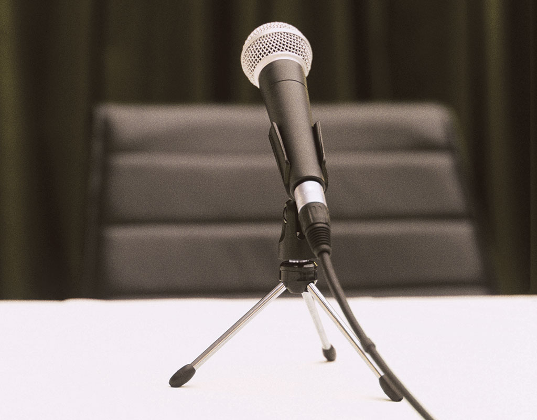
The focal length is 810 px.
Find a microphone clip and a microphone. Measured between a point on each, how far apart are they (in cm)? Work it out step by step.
Microphone clip: pixel (285, 160), depth ≈ 53.0 cm
Microphone: pixel (292, 122), depth ≈ 54.6 cm
Offset across the image ≈ 2.7 cm
Depth offset = 54.6 − 53.0 = 1.6 cm
Straight-line distance = √(offset across the image² + depth offset²) = √(2.7² + 1.6²) = 3.1 cm
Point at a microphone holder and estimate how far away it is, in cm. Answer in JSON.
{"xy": [294, 283], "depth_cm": 56.7}
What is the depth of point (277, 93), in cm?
56.3
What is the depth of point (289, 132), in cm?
54.3
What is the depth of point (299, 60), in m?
0.595
